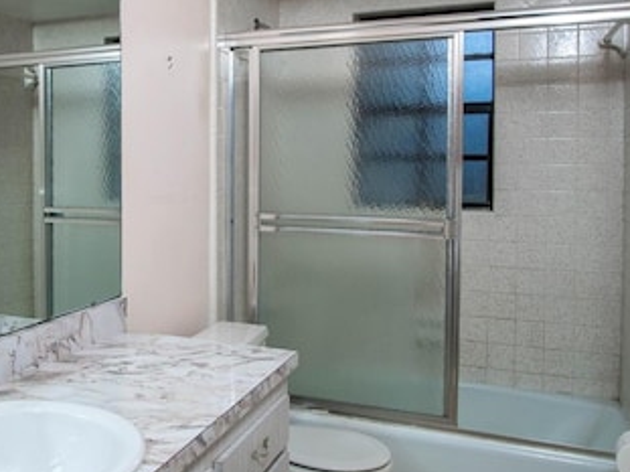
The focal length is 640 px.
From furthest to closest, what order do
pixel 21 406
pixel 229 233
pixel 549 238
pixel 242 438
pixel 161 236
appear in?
pixel 549 238 > pixel 229 233 > pixel 161 236 > pixel 242 438 > pixel 21 406

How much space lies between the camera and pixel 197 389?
4.50 ft

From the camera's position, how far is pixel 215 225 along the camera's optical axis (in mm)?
2607

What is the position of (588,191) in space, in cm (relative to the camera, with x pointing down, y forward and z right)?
(-21, 316, 118)

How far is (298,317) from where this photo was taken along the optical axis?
2.67 m

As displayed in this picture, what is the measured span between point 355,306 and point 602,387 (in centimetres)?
134

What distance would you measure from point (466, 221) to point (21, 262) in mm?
2309

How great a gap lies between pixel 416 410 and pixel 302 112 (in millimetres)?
1206

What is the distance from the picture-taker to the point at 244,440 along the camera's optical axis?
1411 mm

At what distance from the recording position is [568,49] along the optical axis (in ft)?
10.2

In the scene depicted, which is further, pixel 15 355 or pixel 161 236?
pixel 161 236

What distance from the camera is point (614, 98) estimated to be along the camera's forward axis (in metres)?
3.10

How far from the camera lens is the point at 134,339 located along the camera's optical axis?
1763 mm

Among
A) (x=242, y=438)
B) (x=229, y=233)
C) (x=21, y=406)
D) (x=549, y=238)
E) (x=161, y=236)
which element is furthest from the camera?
(x=549, y=238)

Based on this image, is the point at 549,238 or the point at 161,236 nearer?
the point at 161,236

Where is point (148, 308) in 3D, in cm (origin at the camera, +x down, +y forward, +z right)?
(24, 209, -56)

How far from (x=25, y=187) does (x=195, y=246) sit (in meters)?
0.98

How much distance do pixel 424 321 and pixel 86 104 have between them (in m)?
1.48

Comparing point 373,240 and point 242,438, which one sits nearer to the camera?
point 242,438

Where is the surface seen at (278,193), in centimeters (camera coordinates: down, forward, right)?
(-17, 261, -16)

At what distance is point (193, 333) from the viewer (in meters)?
2.47

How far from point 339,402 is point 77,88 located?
5.31 feet

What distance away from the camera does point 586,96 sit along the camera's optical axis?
3122mm
